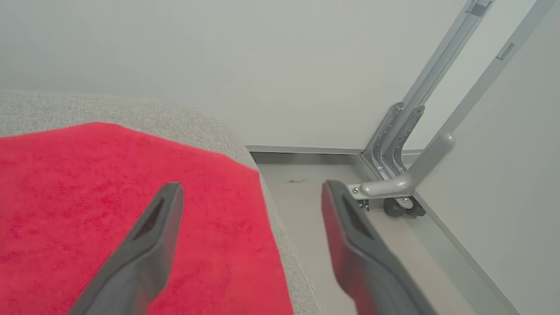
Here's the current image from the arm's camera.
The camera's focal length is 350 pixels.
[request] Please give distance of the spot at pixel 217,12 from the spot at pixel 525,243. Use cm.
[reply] 64.1 centimetres.
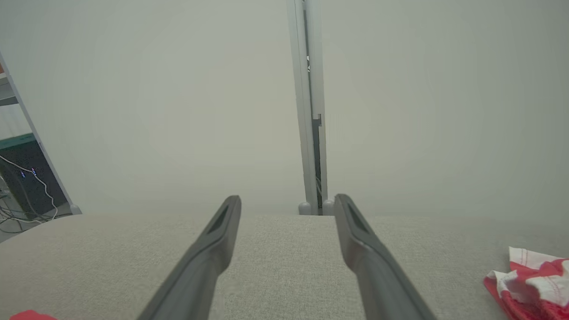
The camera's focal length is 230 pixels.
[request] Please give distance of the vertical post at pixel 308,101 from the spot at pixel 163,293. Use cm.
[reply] 60.4 centimetres.
